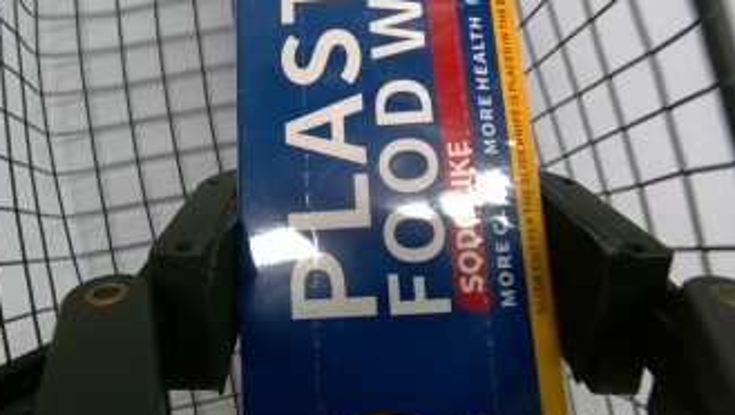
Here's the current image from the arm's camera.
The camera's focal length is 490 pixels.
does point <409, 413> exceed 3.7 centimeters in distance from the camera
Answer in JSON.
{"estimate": true}
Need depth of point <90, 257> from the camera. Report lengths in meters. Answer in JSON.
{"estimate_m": 0.158}
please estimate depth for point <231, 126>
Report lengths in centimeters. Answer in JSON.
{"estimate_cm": 16.4}
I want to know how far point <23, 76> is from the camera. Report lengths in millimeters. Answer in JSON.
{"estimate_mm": 158}
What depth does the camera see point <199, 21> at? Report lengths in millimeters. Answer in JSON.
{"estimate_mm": 167}
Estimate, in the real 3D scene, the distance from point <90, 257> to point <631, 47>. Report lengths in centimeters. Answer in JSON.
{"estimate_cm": 20.1}
